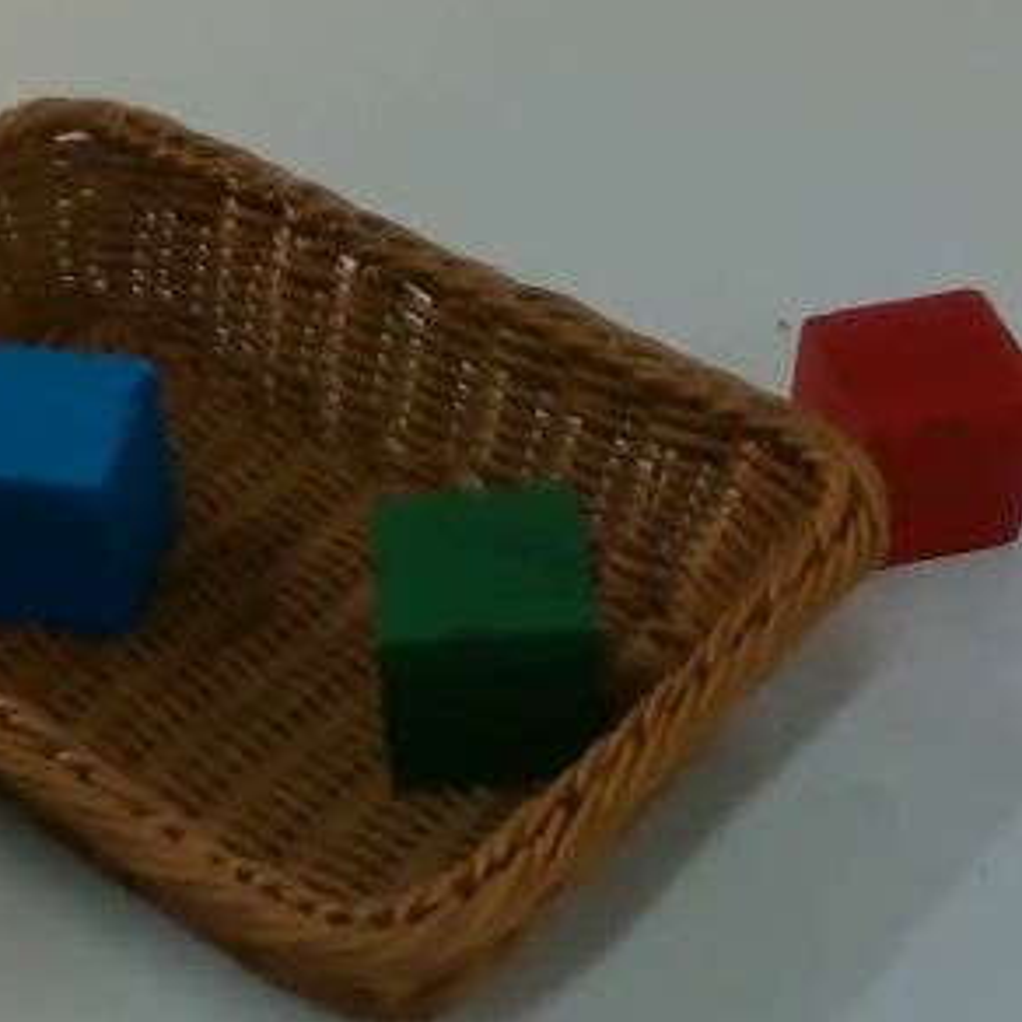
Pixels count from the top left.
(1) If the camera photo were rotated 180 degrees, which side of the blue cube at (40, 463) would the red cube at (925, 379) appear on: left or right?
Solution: left
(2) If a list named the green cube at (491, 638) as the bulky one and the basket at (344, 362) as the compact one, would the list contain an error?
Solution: yes
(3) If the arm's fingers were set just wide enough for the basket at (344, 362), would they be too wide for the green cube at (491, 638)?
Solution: yes
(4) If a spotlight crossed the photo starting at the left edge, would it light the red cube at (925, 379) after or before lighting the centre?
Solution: after
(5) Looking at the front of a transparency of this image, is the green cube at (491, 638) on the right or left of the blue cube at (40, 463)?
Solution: right
